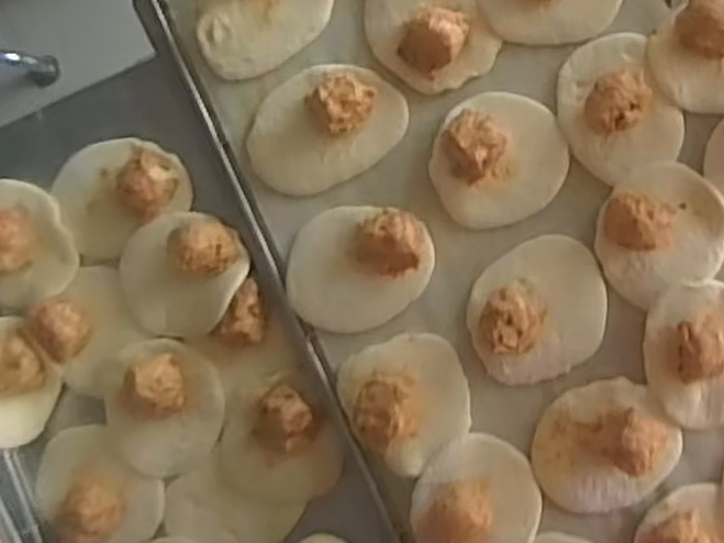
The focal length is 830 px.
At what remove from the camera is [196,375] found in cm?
63.7

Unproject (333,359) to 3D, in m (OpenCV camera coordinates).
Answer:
(-0.017, 0.062, 0.603)

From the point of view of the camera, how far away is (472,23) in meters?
0.565

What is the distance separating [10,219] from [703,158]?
0.488 metres

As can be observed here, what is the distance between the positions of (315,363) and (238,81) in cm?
20.3

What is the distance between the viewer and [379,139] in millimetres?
593

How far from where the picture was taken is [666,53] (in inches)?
21.09

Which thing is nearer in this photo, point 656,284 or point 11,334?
point 656,284

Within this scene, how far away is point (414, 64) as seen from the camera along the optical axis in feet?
1.857

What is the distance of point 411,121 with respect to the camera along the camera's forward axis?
0.586 m

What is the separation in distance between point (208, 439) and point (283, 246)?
150 mm

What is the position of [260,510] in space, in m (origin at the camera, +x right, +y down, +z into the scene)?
(-0.068, 0.171, 0.626)

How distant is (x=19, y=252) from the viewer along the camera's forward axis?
64.8 cm

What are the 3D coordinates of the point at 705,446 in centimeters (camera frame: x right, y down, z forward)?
(23.4, 12.1, 53.8)

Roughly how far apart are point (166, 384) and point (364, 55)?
0.265 meters

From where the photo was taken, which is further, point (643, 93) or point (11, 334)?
point (11, 334)

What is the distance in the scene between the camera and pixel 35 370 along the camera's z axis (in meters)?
0.643

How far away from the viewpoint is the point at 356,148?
1.954 ft

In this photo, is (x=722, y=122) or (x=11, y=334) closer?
(x=722, y=122)

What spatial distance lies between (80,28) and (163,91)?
945mm

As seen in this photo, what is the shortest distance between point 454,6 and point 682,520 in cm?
37.8
